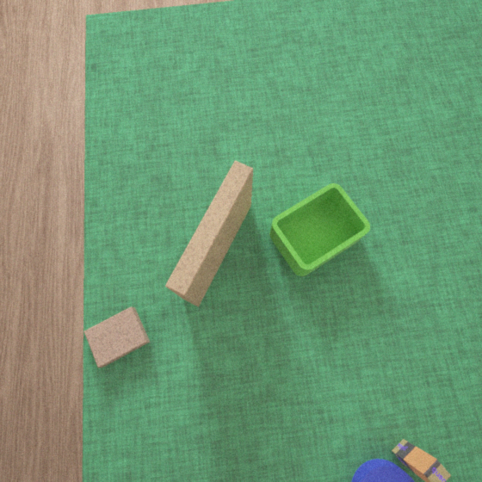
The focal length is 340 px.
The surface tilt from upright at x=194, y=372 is 90°.
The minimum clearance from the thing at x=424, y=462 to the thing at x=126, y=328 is 257 millimeters.
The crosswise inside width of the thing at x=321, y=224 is 55 millimeters.
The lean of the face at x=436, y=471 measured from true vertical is 90°.
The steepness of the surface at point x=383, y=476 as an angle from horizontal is 0°.
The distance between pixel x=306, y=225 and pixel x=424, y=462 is 237 millimeters.
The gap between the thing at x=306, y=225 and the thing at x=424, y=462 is 180 millimeters.
